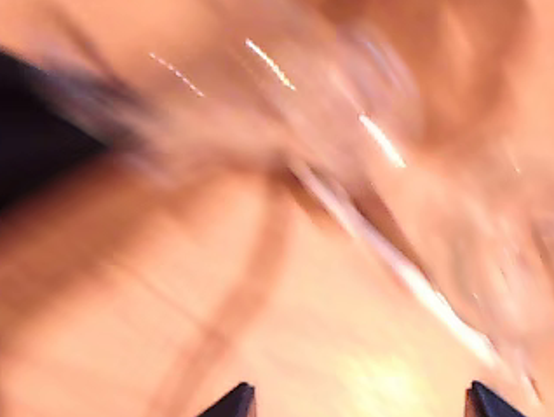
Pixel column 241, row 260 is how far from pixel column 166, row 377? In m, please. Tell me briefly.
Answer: Looks like 0.074 meters.
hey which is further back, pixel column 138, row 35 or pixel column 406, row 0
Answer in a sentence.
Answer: I think pixel column 138, row 35.
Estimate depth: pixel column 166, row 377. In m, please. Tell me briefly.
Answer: Around 0.420 meters.
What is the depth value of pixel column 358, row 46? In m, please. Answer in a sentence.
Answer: It's roughly 0.396 meters from the lens.
